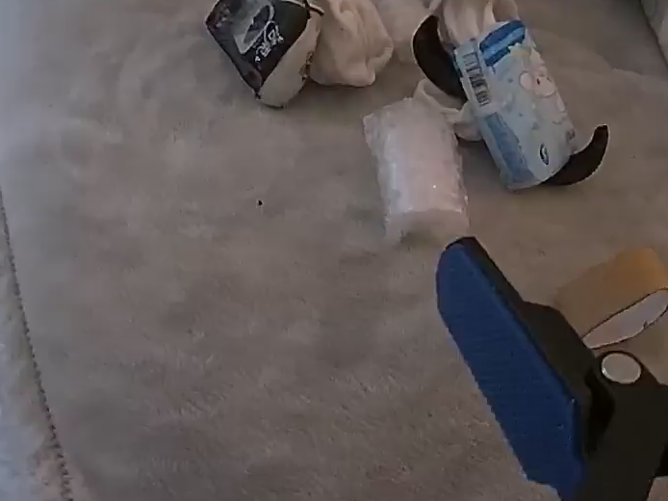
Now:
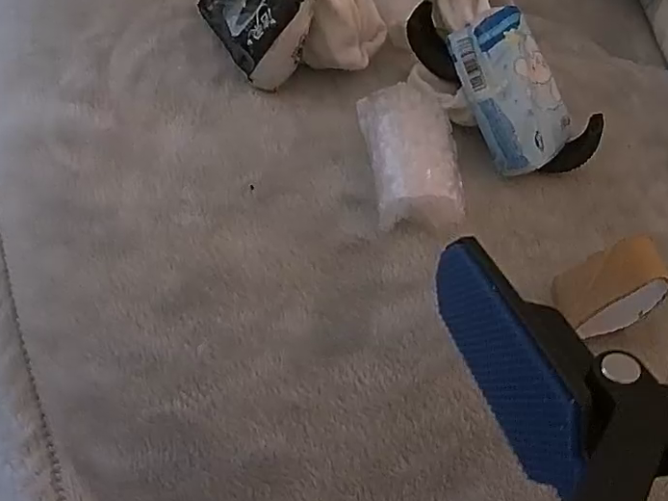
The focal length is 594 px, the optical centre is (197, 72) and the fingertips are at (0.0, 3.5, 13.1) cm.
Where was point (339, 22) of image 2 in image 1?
[345, 38]
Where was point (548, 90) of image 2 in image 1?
[552, 103]
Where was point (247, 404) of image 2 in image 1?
[253, 412]
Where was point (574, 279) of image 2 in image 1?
[578, 289]
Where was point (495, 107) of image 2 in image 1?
[500, 121]
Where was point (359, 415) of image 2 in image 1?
[363, 424]
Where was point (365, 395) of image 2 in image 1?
[369, 403]
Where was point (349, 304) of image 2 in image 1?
[354, 315]
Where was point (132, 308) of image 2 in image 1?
[138, 318]
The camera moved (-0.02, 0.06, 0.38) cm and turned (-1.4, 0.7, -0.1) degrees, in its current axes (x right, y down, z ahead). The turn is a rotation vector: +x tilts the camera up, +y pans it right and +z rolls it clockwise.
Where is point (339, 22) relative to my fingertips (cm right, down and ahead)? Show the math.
Same point in image 1: (345, 38)
Lens distortion: small
With the camera's turn undone = (345, 38) rotated by (1.4, -0.7, 0.1) degrees = (338, 24)
Parallax in y = 24 - 22 = 2 px, too small to triangulate
Estimated depth ≈ 27.3 cm
Right of the camera ≈ 6.7 cm
Down from the camera ≈ -2.4 cm
Offset = (right, down, depth) - fingertips = (6.7, -2.4, 27.3) - (0.0, 3.5, 13.1) = (6.7, -5.9, 14.2) cm
Would closing now pinch that exact spot? no
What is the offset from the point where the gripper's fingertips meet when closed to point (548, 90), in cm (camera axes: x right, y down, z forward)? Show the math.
Same point in image 1: (552, 103)
Lens distortion: too large to triangulate
Estimated depth ≈ 25.5 cm
Right of the camera ≈ 17.2 cm
Down from the camera ≈ 0.8 cm
Offset = (right, down, depth) - fingertips = (17.2, 0.8, 25.5) - (0.0, 3.5, 13.1) = (17.2, -2.7, 12.4) cm
Would closing now pinch that exact spot? no
